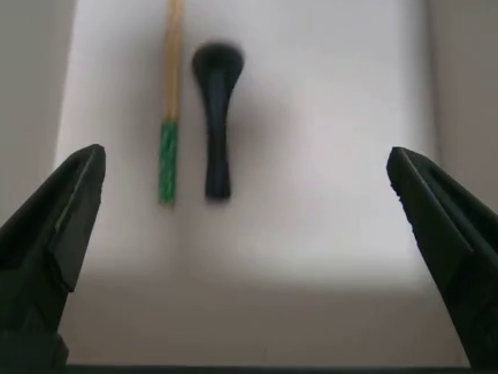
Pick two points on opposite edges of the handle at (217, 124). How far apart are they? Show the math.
Real size ~ 13.5 cm
Edges: (217, 44), (217, 199)
Size in the image = 199 - 44 = 155 px
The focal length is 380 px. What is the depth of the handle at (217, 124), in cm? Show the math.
Distance from the camera = focal length * real size / size in the image = 380 * 13.5 / 155 = 33.1 cm
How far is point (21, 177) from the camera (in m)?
0.28
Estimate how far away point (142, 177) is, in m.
0.32
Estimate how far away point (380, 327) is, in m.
0.30
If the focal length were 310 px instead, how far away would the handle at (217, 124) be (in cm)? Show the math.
Distance from the camera = focal length * real size / size in the image = 310 * 13.5 / 155 = 27.0 cm
